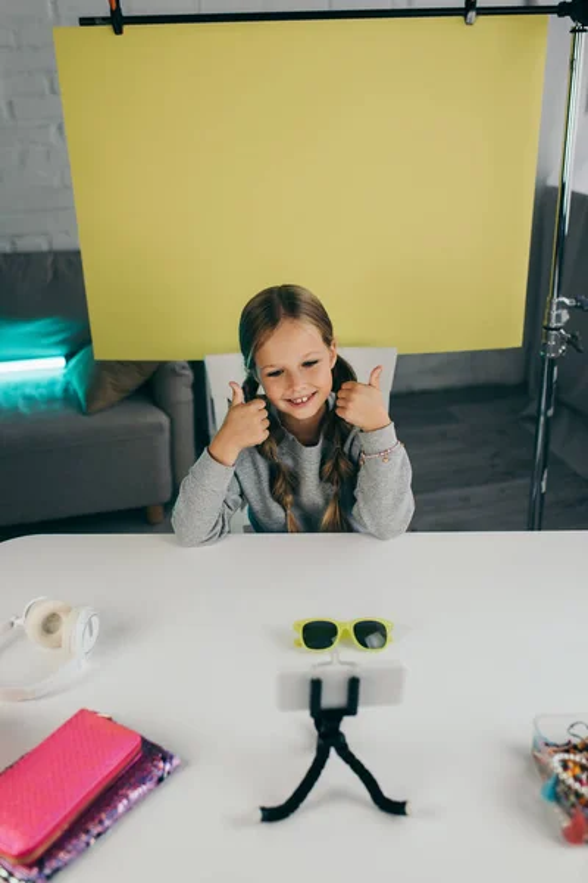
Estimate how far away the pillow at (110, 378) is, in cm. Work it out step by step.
Opposite edges: (64, 370), (155, 369)
True size ≈ 27.5 cm
Size in the image = √((155 − 64)² + (370 − 369)²) = 91 px
Focal length ≈ 800 px
Depth = focal length × true size ÷ size in the image = 800 × 27.5 ÷ 91 = 241.8 cm
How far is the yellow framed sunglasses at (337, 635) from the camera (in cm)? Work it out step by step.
Opposite edges: (295, 635), (391, 635)
True size ≈ 11.9 cm
Size in the image = 391 − 295 = 96 px
Depth = focal length × true size ÷ size in the image = 800 × 11.9 ÷ 96 = 99.2 cm
